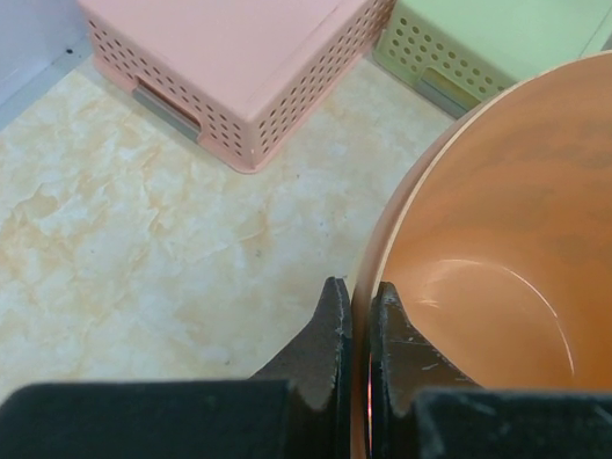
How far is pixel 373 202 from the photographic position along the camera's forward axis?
1.629 feet

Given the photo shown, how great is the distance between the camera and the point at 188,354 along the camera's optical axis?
0.447 metres

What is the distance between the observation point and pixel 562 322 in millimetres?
242

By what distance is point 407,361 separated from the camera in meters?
0.085

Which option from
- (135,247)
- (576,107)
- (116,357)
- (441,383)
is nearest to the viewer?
(441,383)

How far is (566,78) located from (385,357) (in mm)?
132

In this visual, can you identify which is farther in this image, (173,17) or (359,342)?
(173,17)

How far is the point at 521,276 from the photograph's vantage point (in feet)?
0.807

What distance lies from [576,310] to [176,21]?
39.3 centimetres

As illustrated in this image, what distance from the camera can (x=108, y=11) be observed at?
44.8 cm

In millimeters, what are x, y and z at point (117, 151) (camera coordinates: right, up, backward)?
(-178, 75, -501)

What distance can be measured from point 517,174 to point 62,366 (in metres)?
0.398

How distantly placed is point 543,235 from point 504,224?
2.2cm

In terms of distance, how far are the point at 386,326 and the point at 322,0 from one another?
0.431 meters

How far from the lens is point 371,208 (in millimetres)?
495

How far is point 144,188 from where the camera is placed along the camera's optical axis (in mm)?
491

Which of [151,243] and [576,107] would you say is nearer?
[576,107]

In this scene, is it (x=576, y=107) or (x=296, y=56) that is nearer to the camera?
(x=576, y=107)

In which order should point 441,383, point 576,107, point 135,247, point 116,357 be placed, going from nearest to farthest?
1. point 441,383
2. point 576,107
3. point 116,357
4. point 135,247

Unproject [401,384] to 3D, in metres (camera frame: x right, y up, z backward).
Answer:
(0.014, -0.023, -0.073)

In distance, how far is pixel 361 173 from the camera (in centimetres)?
50.6

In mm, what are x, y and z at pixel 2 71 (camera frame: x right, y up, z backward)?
(-283, 149, -504)

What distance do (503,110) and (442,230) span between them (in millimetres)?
74
